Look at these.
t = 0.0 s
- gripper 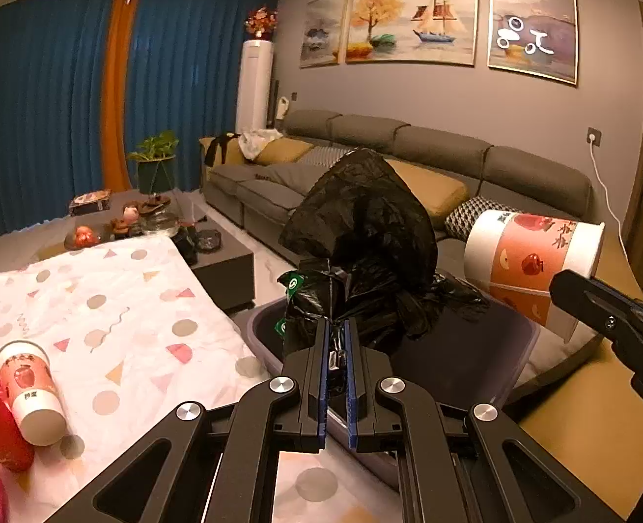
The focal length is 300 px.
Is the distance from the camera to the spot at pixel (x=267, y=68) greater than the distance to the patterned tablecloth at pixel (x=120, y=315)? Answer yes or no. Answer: Yes
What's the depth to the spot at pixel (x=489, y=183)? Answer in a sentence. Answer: The camera is 1.43 m from the spot at pixel (x=489, y=183).
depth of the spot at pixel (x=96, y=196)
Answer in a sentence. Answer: I'd say 1.31 m.
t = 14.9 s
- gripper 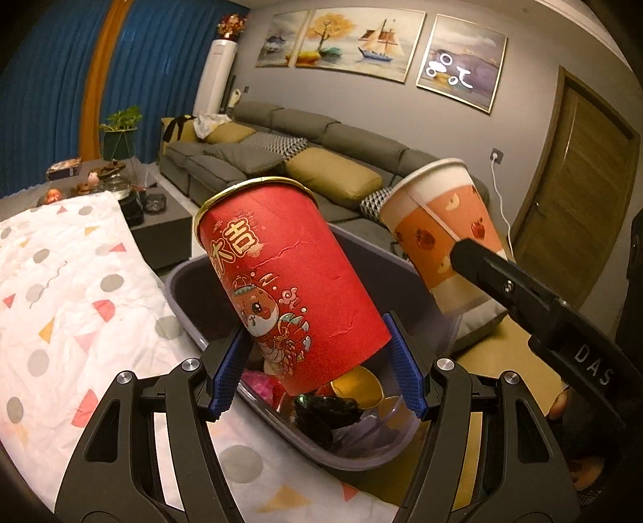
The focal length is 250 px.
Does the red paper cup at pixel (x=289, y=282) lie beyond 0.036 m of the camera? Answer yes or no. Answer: Yes
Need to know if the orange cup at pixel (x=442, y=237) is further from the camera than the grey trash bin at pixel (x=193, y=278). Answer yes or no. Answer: No
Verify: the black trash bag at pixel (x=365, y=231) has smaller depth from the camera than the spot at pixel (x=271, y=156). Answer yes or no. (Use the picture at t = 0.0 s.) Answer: Yes
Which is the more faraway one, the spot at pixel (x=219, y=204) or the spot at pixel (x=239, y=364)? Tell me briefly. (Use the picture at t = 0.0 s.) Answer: The spot at pixel (x=219, y=204), I'd say.
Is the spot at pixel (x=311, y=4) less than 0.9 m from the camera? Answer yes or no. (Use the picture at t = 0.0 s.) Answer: No
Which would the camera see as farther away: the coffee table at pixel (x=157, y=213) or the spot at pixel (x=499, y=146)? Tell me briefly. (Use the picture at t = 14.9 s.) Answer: The spot at pixel (x=499, y=146), by depth.
